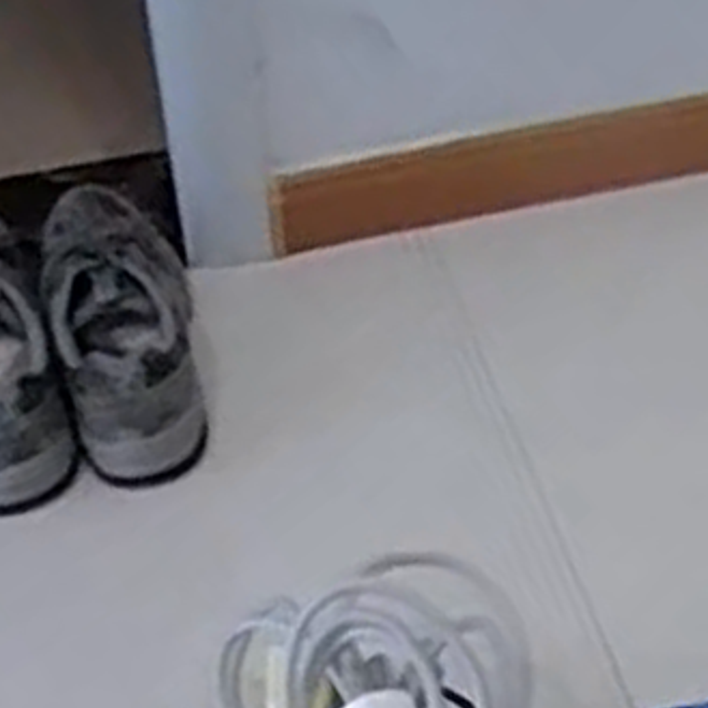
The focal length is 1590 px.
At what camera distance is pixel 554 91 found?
1302mm

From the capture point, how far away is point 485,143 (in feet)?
4.275

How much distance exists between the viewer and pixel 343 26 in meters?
1.207

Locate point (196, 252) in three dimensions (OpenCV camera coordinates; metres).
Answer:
(-0.127, -0.082, 1.291)

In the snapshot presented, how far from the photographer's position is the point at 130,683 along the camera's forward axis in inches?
42.91

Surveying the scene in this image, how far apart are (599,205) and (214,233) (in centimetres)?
32.4

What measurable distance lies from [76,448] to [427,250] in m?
0.355

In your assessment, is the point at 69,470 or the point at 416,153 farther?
the point at 416,153

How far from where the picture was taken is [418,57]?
124.3 centimetres

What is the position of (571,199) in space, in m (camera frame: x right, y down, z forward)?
(0.184, -0.131, 1.331)

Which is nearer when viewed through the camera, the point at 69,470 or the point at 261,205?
the point at 69,470

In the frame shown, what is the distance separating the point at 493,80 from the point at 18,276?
40.6 cm

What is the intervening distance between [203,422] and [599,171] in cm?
42.3

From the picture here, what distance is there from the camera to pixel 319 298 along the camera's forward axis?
128.8cm

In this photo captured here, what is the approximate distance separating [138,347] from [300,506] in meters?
0.158

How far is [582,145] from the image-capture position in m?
1.327

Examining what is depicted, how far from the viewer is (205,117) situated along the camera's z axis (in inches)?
48.78

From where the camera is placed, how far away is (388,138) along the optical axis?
49.88 inches

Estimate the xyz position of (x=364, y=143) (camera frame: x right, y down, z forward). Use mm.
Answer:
(8, -168, 1258)

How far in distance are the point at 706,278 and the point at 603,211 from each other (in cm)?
10.3
